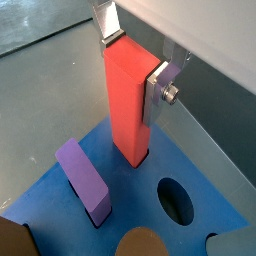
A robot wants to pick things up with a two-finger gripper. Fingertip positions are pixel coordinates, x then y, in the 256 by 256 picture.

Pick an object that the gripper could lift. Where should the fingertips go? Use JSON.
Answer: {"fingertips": [[67, 207], [103, 169]]}

